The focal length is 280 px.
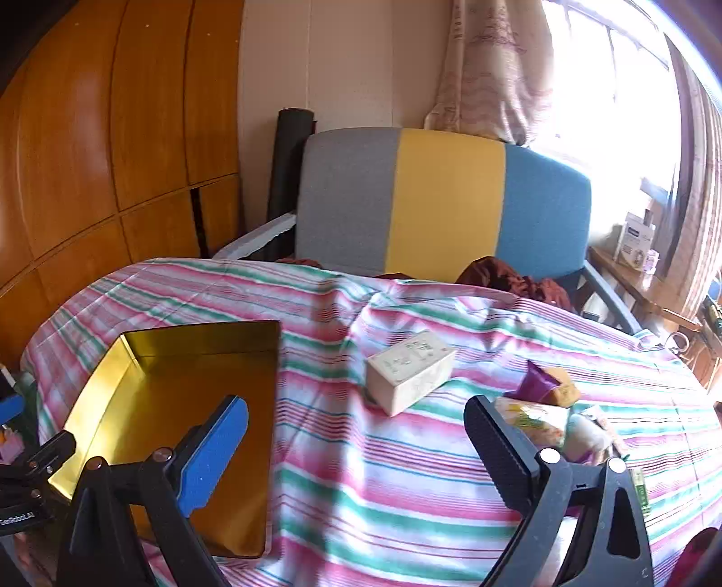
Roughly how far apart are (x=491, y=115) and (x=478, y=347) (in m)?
0.89

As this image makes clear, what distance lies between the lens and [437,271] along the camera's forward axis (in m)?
0.94

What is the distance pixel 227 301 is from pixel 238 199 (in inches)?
42.84

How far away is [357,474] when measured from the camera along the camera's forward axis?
22.3cm

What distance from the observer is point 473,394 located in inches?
12.29

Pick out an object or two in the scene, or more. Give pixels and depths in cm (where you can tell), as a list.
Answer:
- clear snack packet [536,420]
- striped cloth [384,487]: 21.7 cm
- cream rectangular box [408,370]: 27.6 cm
- purple-and-tan packet [546,384]: 26.7 cm

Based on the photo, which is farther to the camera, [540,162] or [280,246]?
[280,246]

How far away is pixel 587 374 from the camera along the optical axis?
1.074 feet

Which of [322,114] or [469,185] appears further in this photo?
[322,114]

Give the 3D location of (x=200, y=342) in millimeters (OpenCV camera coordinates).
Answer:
(-221, 39, 350)

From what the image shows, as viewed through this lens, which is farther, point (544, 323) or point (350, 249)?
point (350, 249)

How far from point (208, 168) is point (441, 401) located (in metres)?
1.34

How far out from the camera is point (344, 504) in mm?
193

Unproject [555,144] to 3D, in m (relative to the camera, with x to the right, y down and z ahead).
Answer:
(0.906, -0.768, 0.827)

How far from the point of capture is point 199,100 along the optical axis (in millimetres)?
815

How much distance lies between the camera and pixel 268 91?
99.9 centimetres

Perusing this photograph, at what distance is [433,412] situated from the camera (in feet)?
0.95

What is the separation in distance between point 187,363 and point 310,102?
1.25 m
